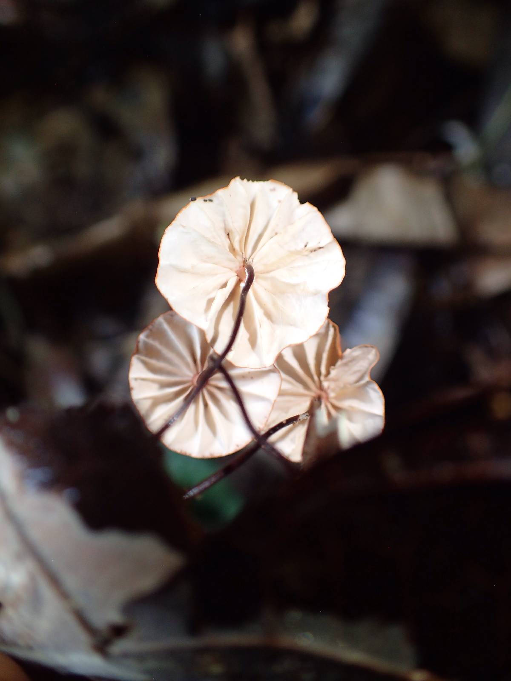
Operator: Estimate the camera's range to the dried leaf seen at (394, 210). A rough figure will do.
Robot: ~11 cm.
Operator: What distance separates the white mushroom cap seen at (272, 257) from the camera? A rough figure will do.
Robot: ~6 cm.
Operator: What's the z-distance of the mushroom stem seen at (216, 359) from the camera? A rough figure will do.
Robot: ~5 cm.
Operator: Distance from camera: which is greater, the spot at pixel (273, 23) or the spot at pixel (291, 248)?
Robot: The spot at pixel (273, 23).
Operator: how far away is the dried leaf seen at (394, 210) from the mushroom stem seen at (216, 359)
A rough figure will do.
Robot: ~7 cm.
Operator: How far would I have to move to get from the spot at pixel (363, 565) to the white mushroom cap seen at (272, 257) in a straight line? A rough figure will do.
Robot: ~3 cm.
